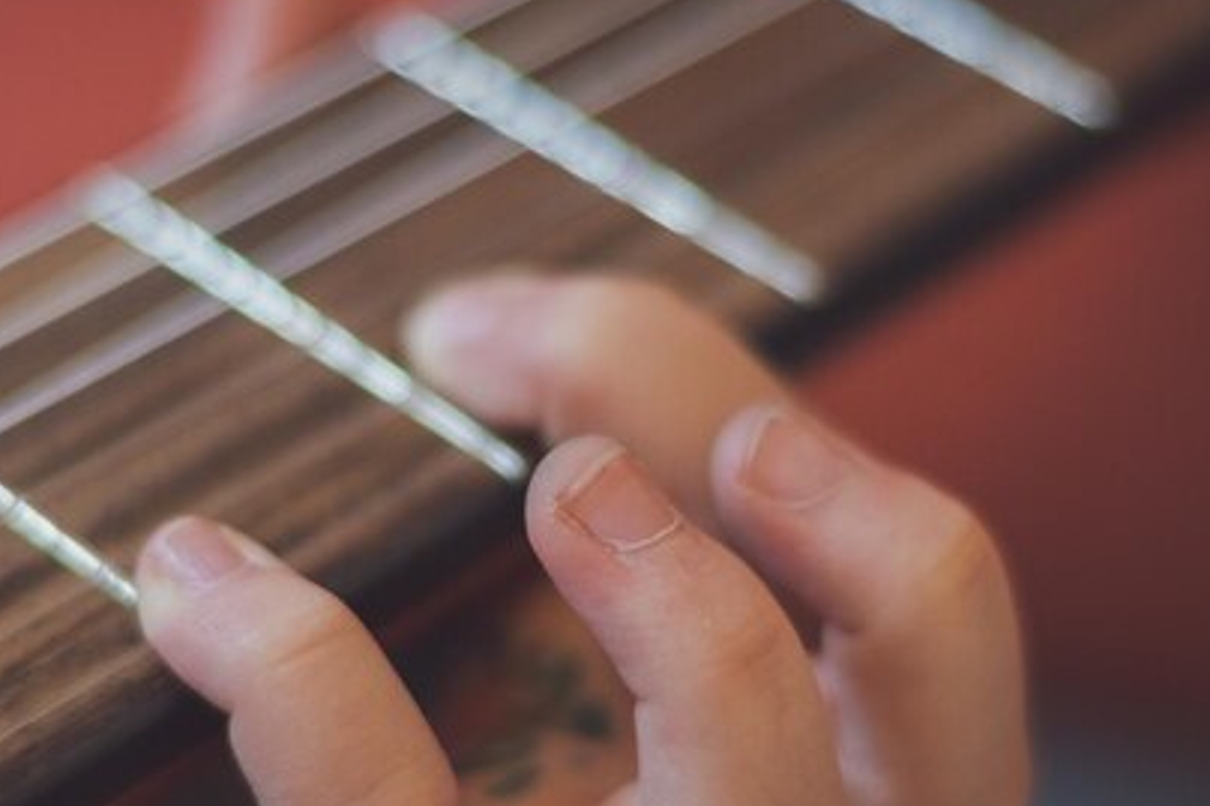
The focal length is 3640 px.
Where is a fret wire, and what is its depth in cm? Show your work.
Location: (582, 148)
Edge pixels: (378, 22), (822, 286)
Apparent span = √((822 - 378)² + (286 - 22)²) = 517 px
Physical span ≈ 4.4 cm
Distance = focal length · physical span / apparent span = 3640 · 4.4 / 517 = 31.0 cm
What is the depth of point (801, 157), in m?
0.310
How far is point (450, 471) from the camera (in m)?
0.276
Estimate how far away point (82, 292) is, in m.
0.288
